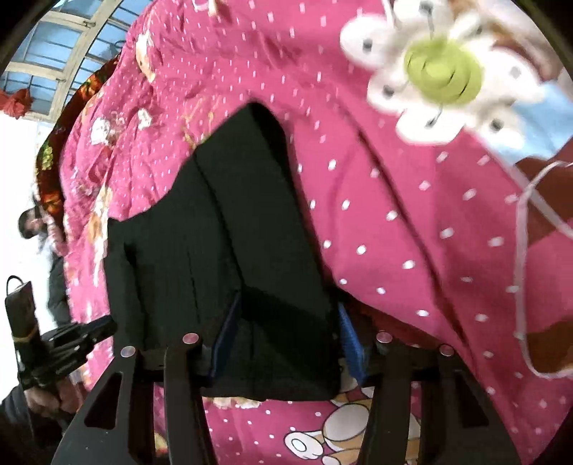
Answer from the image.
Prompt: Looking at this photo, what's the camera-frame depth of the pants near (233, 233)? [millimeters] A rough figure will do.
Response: Approx. 128 millimeters

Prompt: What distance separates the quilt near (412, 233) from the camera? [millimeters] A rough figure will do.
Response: Approx. 74 millimeters

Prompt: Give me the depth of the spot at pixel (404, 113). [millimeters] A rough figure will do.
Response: Approx. 86 millimeters

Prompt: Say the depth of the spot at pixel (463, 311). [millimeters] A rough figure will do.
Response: Approx. 61 millimeters

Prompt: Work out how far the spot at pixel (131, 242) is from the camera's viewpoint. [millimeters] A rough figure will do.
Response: Approx. 227 millimeters

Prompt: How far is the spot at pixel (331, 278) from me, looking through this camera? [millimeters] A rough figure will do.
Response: Approx. 102 millimeters

